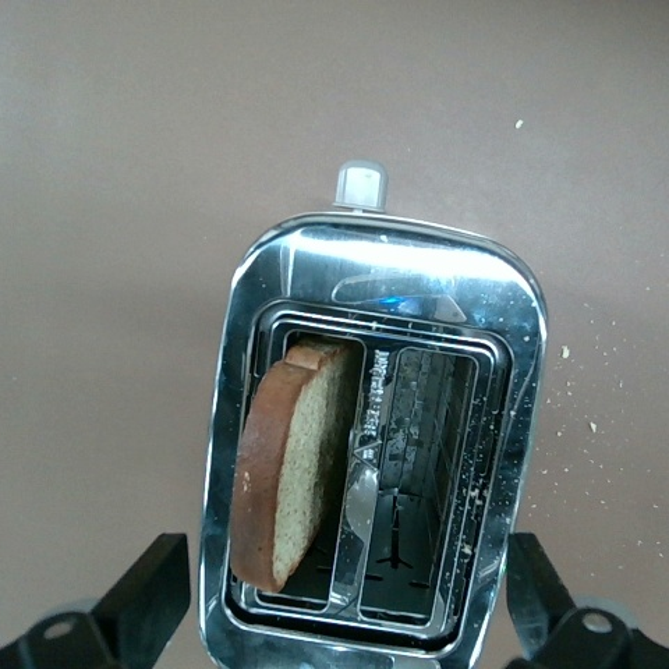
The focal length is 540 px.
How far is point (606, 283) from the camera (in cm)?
41.8
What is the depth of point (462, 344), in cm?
24.3
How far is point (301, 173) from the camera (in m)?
0.410
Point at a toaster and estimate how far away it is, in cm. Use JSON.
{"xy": [393, 586], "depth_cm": 28.9}
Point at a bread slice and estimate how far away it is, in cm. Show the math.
Position in the image: (293, 445)
Endpoints: (271, 592), (310, 340)
Size in the image = sqrt((310 - 271)^2 + (592 - 340)^2) = 255 px
Real size: about 10.9 cm
Depth = focal length * real size / size in the image = 540 * 10.9 / 255 = 23.1 cm
